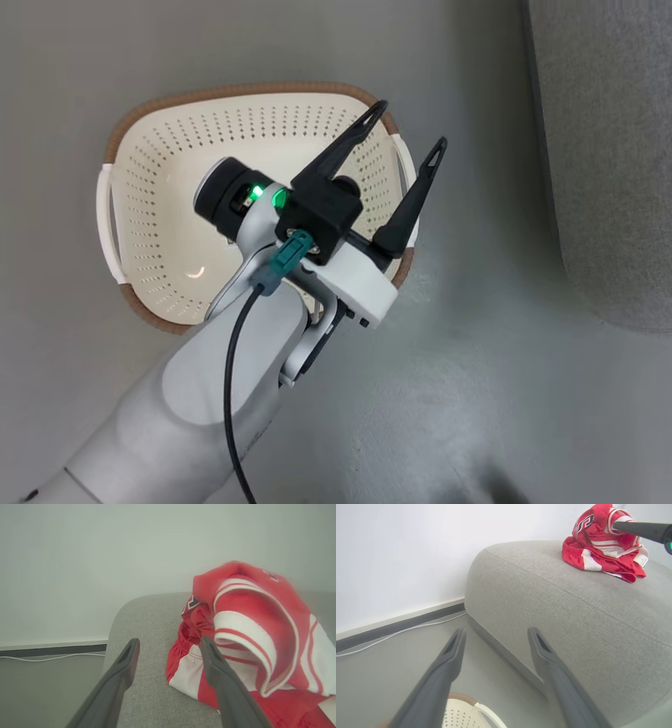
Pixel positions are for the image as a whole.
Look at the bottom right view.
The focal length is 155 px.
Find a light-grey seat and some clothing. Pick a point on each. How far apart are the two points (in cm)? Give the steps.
Light-grey seat: pixel (566, 604), depth ≈ 29.8 cm
Clothing: pixel (601, 547), depth ≈ 33.2 cm
Difference in the image plane ≈ 15.9 cm
Depth difference = 33.2 − 29.8 = 3.4 cm
Straight-line distance = √(difference in the image plane² + depth difference²) = √(15.9² + 3.4²) = 16.3 cm
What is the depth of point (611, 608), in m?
0.267
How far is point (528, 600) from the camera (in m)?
0.344
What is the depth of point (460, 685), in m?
0.455
